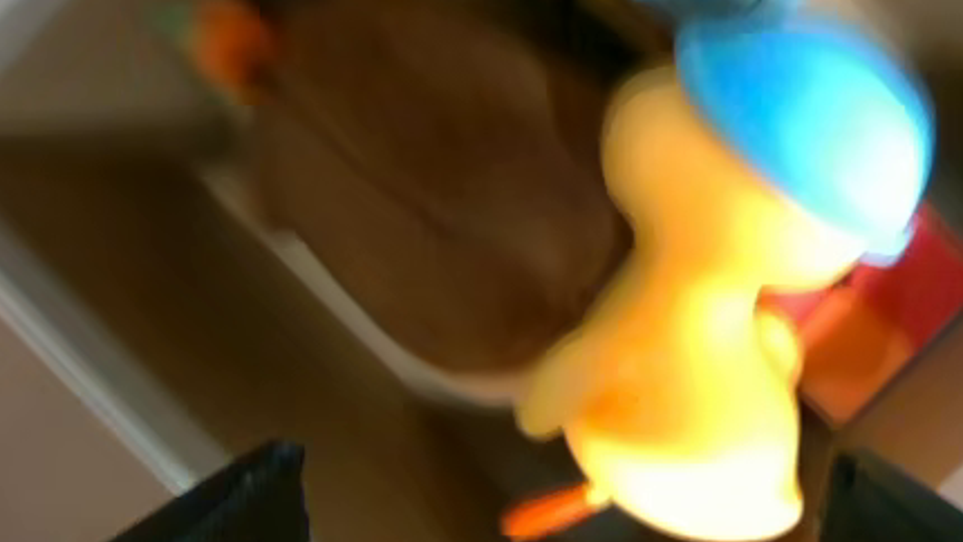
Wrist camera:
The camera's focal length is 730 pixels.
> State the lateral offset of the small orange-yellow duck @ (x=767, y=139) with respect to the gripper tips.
Right: 1.4 in.
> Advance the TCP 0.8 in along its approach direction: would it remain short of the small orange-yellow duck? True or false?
True.
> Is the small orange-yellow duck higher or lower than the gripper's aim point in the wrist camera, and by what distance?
Up: 1.3 in.
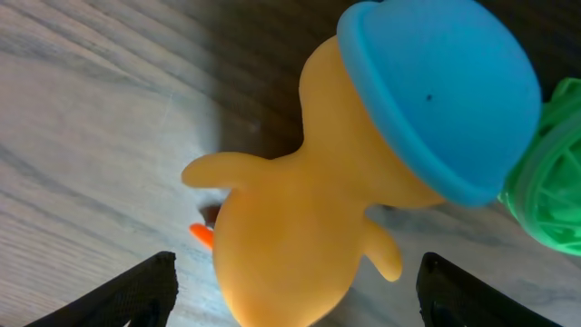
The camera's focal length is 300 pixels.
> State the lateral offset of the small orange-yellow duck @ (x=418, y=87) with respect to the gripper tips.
Right: 0.9 in.
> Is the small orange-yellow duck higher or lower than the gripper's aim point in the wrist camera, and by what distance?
Up: 2.4 in.
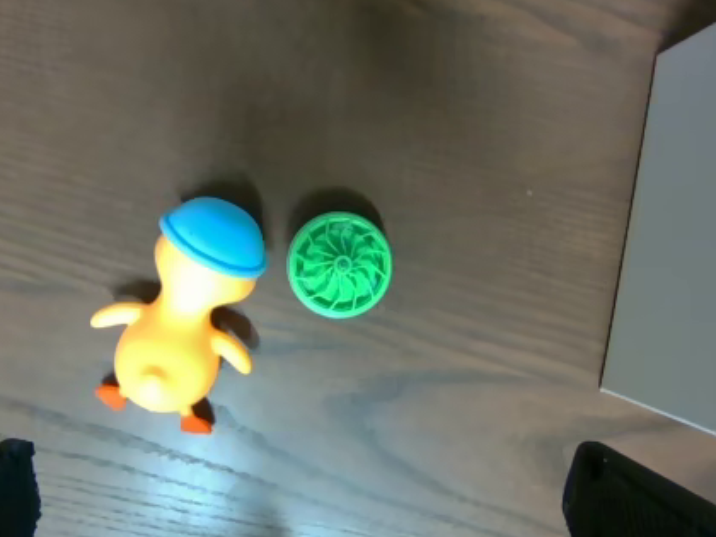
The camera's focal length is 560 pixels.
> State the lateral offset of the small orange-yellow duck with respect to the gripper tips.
Left: 2.1 in.
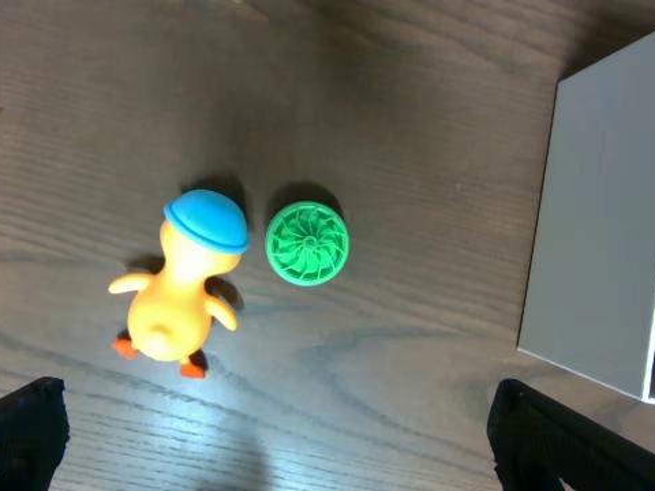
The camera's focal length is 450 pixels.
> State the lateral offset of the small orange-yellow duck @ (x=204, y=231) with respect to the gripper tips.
Left: 1.5 in.
